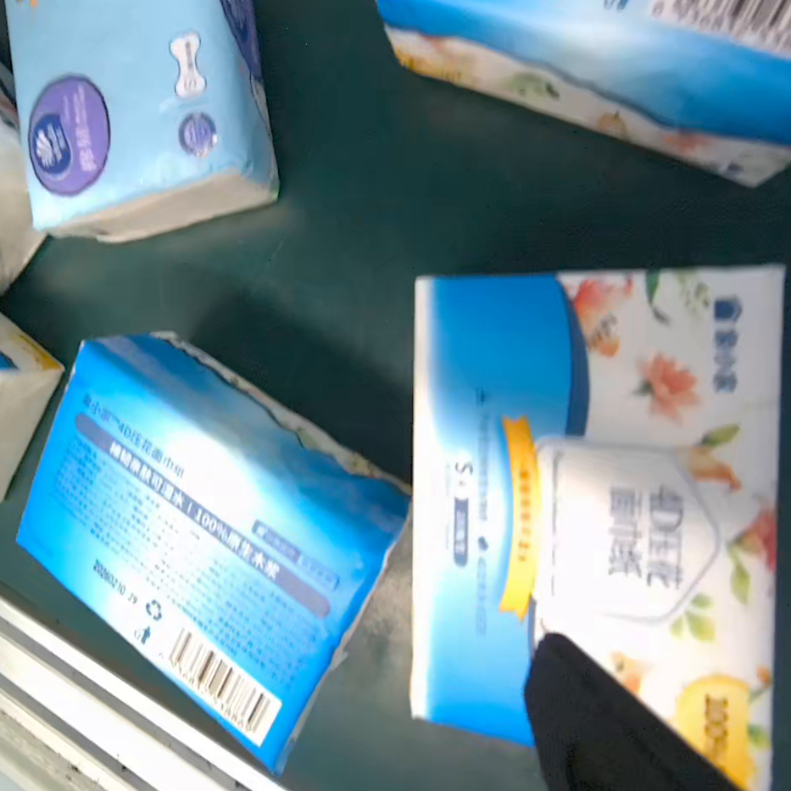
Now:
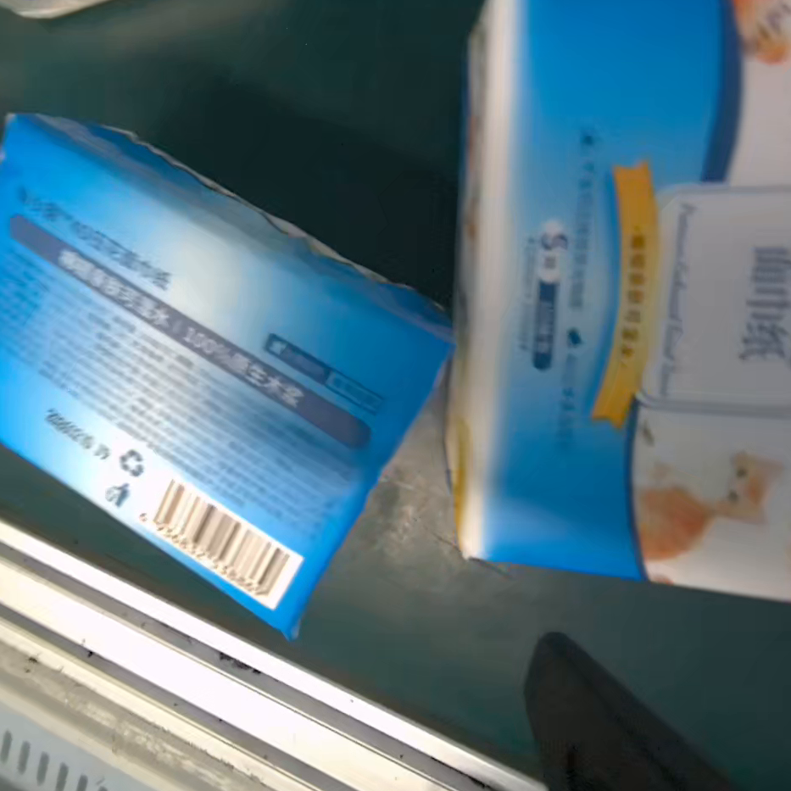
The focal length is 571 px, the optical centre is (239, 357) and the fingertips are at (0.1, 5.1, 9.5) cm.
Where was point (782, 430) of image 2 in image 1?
[647, 635]
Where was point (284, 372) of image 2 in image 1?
[266, 551]
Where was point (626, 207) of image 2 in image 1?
[514, 448]
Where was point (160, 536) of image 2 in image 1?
[174, 672]
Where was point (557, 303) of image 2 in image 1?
[469, 516]
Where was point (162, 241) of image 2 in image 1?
[181, 444]
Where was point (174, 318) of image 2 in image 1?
[187, 501]
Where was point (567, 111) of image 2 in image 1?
[468, 375]
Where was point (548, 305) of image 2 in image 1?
[463, 516]
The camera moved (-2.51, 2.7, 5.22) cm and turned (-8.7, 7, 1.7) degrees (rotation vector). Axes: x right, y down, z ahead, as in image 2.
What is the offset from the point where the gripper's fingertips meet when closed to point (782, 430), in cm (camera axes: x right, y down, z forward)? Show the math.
In image 1: (647, 635)
Lens distortion: small
Corrected for the turn = (647, 635) rotated by (8.7, -7, -1.7) degrees = (537, 509)
Disparity in x = 537 - 782 = -245 px
Pixels from centre = 537 - 239 = 298 px
Depth = (focal length × move right - pixels from centre × move ahead) / disparity = (571 × (-2.51) - 298 × 5.22) / (-245) = (-1433.21 - 1555.56) / (-245) = -2988.77 / (-245) = 12.2 cm
Right of the camera = (x - centre x) × depth / focal length = (782 - 239) × 12.2 / 571 = 11.6 cm
Down from the camera = (y - centre y) × depth / focal length = (430 - 357) × 12.2 / 571 = 1.6 cm
Offset = (right, down, depth) - fingertips = (11.6, 1.6, 12.2) - (0.1, 5.1, 9.5) = (11.5, -3.5, 2.7) cm
If I closed now, would that point be between the fingertips? no
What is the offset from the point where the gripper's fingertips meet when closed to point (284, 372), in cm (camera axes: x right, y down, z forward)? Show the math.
In image 1: (266, 551)
Lens distortion: small, but non-square pixels can throw off triangulation
Depth ≈ 14.9 cm
Right of the camera = (x - centre x) × depth / focal length = (284 - 239) × 14.9 / 571 = 1.2 cm
Down from the camera = (y - centre y) × depth / focal length = (372 - 357) × 14.9 / 571 = 0.4 cm
Offset = (right, down, depth) - fingertips = (1.2, 0.4, 14.9) - (0.1, 5.1, 9.5) = (1.1, -4.7, 5.4) cm
If I closed now, would that point be between the fingertips? no
